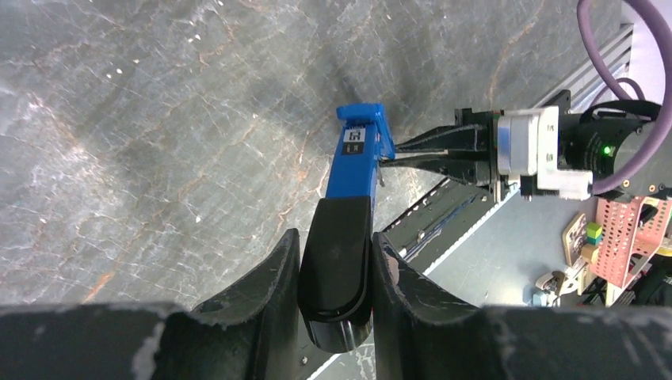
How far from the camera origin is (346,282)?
0.394 ft

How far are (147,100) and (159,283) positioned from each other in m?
0.161

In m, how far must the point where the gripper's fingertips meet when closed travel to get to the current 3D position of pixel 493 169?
0.192

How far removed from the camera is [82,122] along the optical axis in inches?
9.41

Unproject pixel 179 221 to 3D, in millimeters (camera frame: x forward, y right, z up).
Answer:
(298, -142, -26)

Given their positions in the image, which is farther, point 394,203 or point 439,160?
point 394,203

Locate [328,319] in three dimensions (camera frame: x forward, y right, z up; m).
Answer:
(0.112, -0.004, -0.042)

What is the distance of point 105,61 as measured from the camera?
234 mm

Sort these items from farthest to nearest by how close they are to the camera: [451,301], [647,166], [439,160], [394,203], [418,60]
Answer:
1. [394,203]
2. [418,60]
3. [439,160]
4. [647,166]
5. [451,301]

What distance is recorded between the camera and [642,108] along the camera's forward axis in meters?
0.281

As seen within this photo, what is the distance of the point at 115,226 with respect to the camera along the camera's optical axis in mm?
272

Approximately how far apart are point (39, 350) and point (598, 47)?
29.99 inches

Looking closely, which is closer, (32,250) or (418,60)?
(32,250)

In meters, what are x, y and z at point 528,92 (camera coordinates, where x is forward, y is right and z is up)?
(0.510, 0.280, 0.148)

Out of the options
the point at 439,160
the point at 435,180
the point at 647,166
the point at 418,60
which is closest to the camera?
the point at 647,166

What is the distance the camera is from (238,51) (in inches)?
10.96

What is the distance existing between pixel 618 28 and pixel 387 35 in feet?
1.684

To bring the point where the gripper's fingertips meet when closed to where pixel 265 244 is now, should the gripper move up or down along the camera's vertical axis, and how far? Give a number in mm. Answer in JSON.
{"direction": "down", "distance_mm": 36}

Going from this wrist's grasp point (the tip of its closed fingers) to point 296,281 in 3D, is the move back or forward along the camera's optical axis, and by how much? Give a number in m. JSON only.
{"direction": "back", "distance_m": 0.057}

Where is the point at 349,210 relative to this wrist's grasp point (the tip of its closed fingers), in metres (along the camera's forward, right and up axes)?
(0.001, 0.006, 0.010)

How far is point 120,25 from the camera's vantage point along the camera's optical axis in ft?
0.762

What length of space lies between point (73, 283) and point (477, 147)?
34.6 centimetres

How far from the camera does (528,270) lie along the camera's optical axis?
2.363 ft

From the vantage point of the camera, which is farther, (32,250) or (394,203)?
(394,203)

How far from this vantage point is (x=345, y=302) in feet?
0.372

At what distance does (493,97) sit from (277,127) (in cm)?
31.7

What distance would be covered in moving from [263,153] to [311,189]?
67 millimetres
